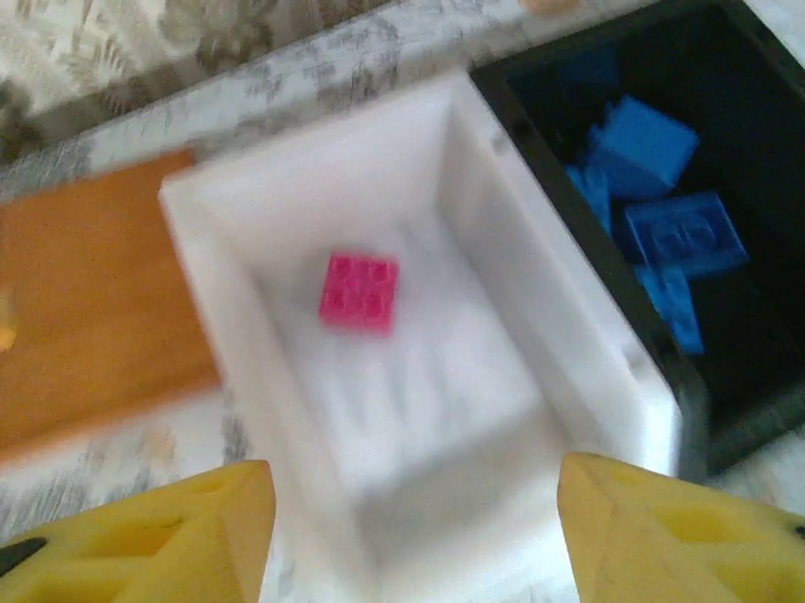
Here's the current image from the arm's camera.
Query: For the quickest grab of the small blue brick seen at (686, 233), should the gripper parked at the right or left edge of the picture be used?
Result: right
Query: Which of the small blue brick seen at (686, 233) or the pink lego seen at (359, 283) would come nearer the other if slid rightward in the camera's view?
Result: the pink lego
